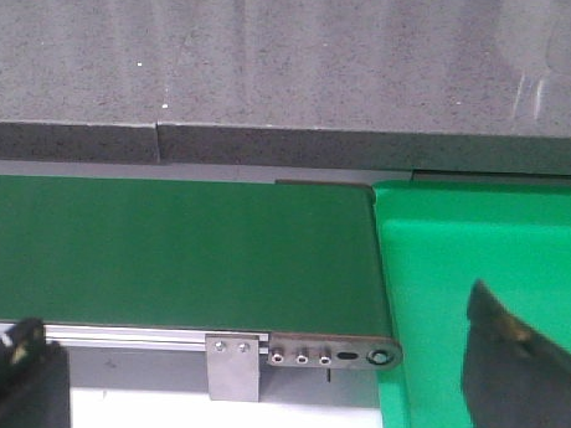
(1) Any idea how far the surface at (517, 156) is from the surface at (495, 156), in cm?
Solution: About 1.7 centimeters
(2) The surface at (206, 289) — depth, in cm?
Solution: About 40.5 centimeters
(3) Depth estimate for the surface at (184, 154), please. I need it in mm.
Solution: About 533 millimeters
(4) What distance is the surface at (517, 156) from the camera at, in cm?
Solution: About 53.0 centimeters
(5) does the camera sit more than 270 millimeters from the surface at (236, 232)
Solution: Yes
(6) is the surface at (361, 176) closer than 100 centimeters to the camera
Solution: Yes
